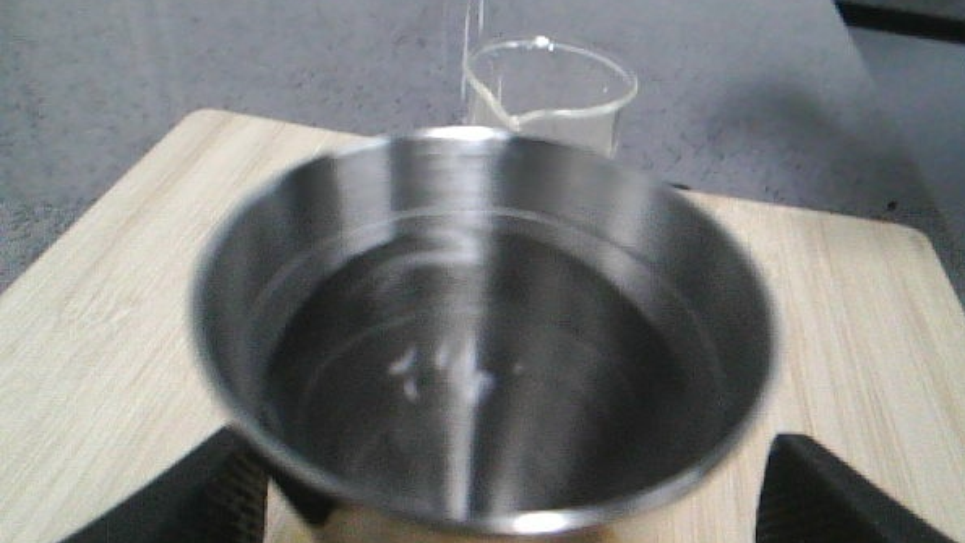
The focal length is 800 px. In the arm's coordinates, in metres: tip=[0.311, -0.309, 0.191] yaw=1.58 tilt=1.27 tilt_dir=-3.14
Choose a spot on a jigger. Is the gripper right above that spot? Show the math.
Jigger: pixel (480, 341)
Where the gripper would land: below the picture
Gap right in the picture ≈ -0.006 m
Gap up in the picture ≈ 0.022 m
Picture right, in the arm's axes = (cos(yaw), sin(yaw)) = (cos(1.58), sin(1.58)) = (-0.009, 1.000)
Picture up, in the arm's axes = (-sin(yaw), cos(yaw)) = (-1.000, -0.009)
Move = gap right × picture right + gap up × picture up = -0.006 × (-0.009, 1.000) + 0.022 × (-1.000, -0.009) = (-0.022, -0.006) m
New position = tip + move = (0.311, -0.309) + (-0.022, -0.006) = (0.289, -0.315) m
Distance to move = √((-0.022)² + (-0.006)²) = 0.023 m
Lined up (within 0.02 m)? 0.023 ≥ 0.02, so no
